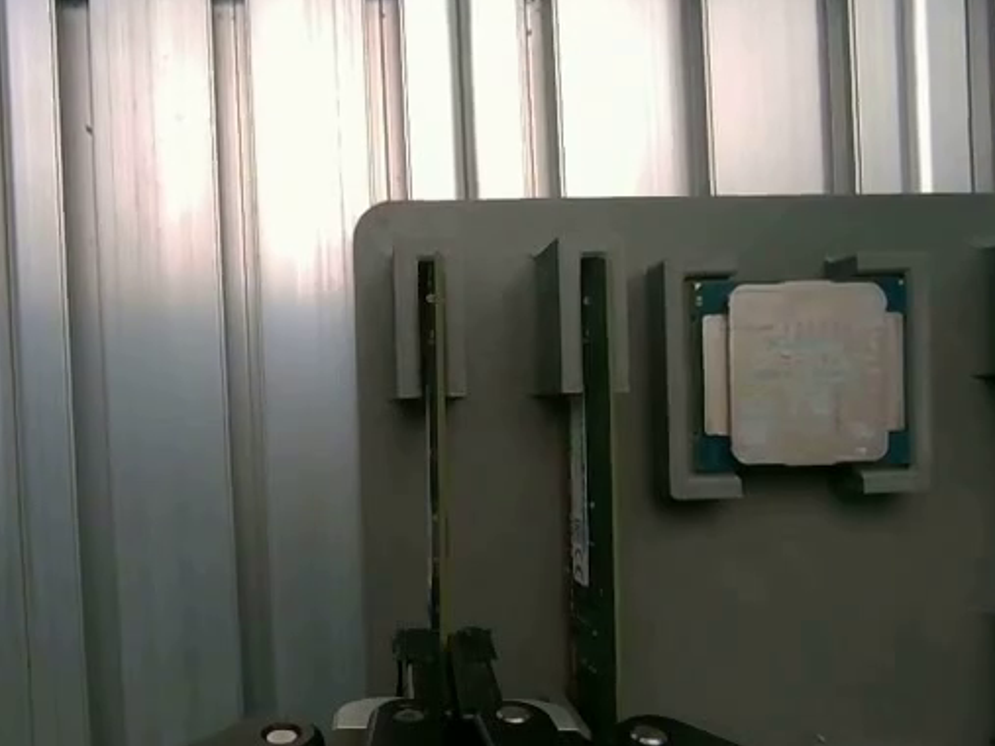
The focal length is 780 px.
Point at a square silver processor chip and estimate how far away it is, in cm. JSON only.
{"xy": [807, 370], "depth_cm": 18.0}
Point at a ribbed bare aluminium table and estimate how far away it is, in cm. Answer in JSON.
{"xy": [157, 423], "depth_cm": 19.8}
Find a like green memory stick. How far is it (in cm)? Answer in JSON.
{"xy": [591, 478], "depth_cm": 17.5}
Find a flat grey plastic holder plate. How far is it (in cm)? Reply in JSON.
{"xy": [511, 519], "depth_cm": 19.2}
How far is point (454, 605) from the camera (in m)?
0.19
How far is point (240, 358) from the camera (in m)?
0.20
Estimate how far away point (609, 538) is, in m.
0.17
